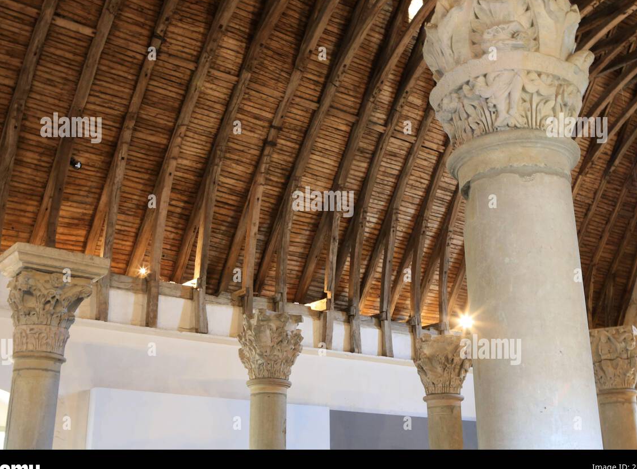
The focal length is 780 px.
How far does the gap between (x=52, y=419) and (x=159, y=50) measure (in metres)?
6.80

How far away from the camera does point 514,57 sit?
394 centimetres

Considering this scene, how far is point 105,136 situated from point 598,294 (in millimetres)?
11677

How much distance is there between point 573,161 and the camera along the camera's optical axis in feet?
13.4

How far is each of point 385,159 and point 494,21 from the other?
10.7 meters

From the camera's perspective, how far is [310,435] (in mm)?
13011

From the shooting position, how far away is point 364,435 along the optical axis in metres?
14.0

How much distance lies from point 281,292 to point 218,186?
217 centimetres

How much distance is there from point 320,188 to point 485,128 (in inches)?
410

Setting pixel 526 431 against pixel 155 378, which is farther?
pixel 155 378

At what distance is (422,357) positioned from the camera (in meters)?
11.3

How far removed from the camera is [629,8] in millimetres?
12903

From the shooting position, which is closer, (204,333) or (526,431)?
(526,431)

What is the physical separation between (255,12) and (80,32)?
281 centimetres

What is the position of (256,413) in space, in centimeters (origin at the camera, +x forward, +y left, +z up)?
(1047, 83, -239)

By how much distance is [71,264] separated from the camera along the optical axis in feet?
23.6

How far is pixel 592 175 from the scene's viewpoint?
16644mm

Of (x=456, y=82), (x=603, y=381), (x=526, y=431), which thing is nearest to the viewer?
(x=526, y=431)

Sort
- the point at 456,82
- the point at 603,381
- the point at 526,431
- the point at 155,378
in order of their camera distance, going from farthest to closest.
the point at 155,378 → the point at 603,381 → the point at 456,82 → the point at 526,431

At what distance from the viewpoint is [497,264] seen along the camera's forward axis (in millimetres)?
3733

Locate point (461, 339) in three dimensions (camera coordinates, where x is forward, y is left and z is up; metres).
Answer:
(11.16, -2.04, -1.49)

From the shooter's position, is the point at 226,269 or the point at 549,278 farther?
the point at 226,269

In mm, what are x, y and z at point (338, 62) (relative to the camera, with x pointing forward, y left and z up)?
(12883, -324, 2834)
